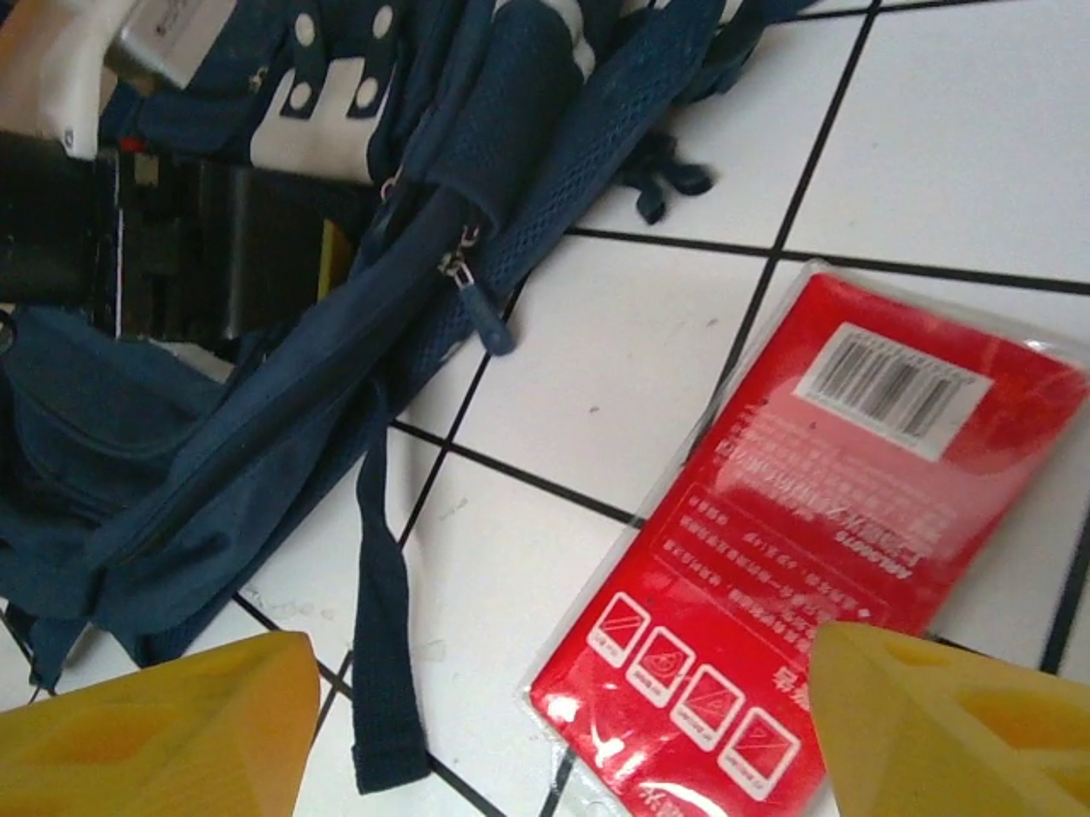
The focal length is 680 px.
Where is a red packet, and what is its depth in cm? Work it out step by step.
Position in the image: (818, 562)
Endpoints: (683, 463), (928, 626)
Size in the image = sqrt((928 - 683)^2 + (626 - 463)^2) = 294 px
Actual size ≈ 7.7 cm
Depth = focal length * actual size / size in the image = 680 * 7.7 / 294 = 17.8 cm
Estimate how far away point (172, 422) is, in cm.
30.5
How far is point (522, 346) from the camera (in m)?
0.267
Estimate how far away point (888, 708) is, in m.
0.072
